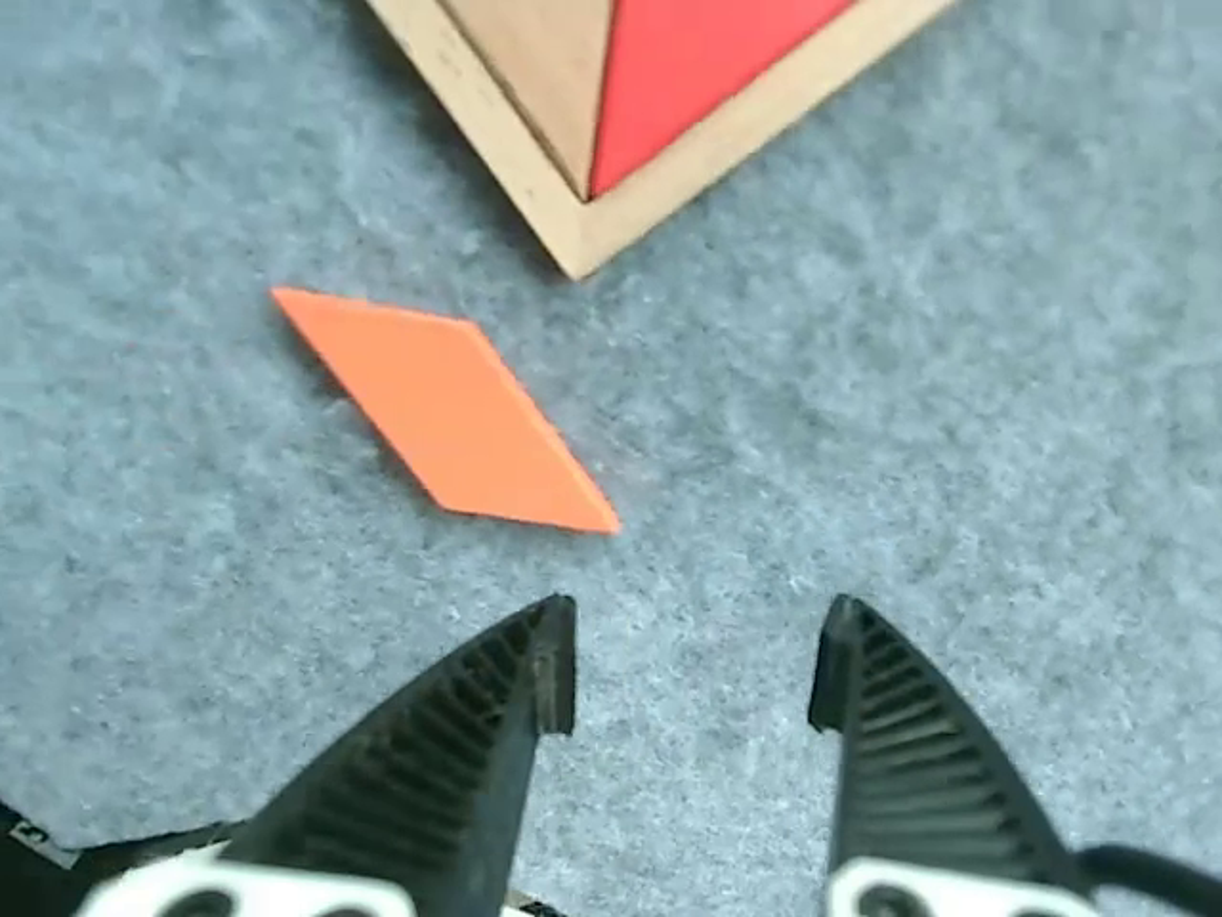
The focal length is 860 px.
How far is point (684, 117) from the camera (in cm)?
14.7
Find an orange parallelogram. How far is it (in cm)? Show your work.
Pixel: (443, 405)
Edge pixels: (393, 452), (505, 363)
Size in the image = √((505 − 393)² + (452 − 363)²) = 143 px
Physical size ≈ 2.6 cm
Distance = focal length × physical size / size in the image = 860 × 2.6 / 143 = 15.6 cm
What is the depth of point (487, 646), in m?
0.108
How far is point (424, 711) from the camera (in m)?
0.096
